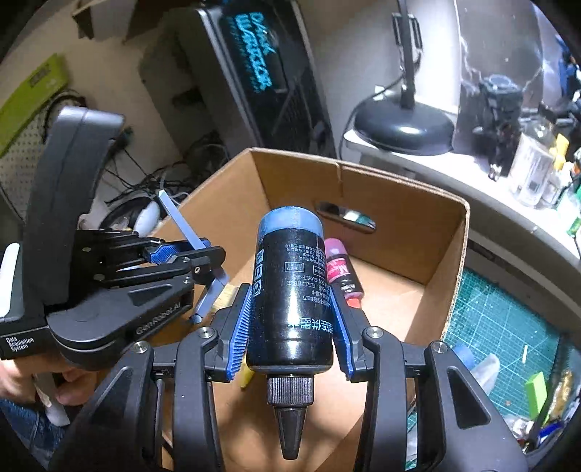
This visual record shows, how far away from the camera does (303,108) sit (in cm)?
32.7

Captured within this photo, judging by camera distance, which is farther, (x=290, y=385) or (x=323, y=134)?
(x=323, y=134)

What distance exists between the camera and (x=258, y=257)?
0.12 m

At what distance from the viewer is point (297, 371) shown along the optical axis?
8.0cm

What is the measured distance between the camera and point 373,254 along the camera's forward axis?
0.28 metres

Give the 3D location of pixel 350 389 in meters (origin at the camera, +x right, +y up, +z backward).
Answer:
(0.070, -0.175, -0.201)

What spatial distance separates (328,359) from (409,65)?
12.34 inches

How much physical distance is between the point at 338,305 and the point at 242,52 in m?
0.31

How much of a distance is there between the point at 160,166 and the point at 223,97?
612 mm

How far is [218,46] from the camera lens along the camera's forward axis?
0.660 ft

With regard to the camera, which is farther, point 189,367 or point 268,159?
point 268,159

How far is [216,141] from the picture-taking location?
0.69 meters

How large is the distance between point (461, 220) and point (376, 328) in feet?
0.49

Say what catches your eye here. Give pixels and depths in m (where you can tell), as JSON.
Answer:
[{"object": "open cardboard box", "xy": [399, 225], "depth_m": 0.218}, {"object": "thin flat stick", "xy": [182, 222]}, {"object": "computer case", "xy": [261, 80], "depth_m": 0.262}, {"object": "green cutting mat", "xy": [501, 327]}, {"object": "magenta bottle", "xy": [340, 269], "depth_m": 0.261}, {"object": "black bottle", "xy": [291, 291], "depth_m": 0.097}]

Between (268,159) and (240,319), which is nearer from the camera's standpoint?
(240,319)

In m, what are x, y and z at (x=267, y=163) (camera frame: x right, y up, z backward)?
(-0.028, 0.092, -0.282)

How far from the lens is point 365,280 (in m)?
0.29

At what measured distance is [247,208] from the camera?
0.32 meters
